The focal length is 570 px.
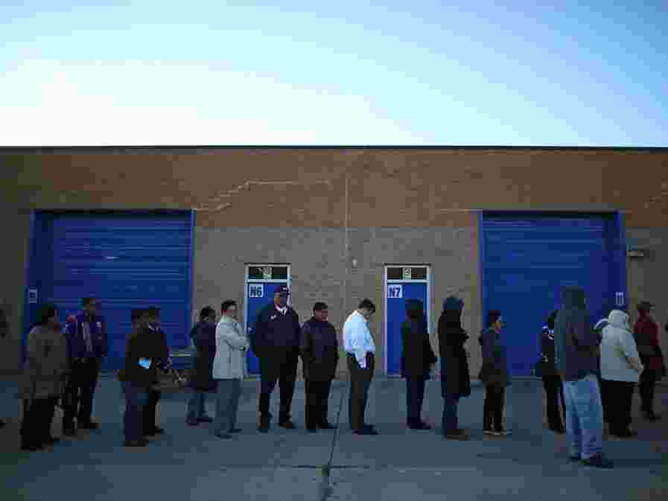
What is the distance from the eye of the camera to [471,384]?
514 inches

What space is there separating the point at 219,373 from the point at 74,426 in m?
2.12

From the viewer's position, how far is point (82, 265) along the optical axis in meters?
14.7

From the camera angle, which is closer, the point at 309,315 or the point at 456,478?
the point at 456,478

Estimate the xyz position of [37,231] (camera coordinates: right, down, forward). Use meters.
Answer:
(-7.49, -0.47, 14.59)

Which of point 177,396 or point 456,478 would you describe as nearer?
point 456,478

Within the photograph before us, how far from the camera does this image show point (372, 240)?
14.0 meters

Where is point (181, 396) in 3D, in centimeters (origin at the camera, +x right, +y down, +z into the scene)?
(-310, 297, 1166)

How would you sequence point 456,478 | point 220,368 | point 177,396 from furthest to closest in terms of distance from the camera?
point 177,396
point 220,368
point 456,478

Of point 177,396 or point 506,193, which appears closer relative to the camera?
point 177,396

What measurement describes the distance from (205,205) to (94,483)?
9.47 m

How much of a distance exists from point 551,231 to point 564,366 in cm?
887

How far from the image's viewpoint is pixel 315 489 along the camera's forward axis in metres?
5.31

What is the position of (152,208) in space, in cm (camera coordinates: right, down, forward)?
(-455, -107, 1439)

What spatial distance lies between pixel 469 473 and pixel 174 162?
11246 mm

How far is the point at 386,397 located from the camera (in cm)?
1111

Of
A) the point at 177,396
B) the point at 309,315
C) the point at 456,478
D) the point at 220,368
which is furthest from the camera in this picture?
the point at 309,315

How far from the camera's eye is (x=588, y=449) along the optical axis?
5977mm

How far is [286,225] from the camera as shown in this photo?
14145mm

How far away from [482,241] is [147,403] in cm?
904

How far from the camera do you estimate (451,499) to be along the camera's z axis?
4951mm

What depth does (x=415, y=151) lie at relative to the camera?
46.7ft

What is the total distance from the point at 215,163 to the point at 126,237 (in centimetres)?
295
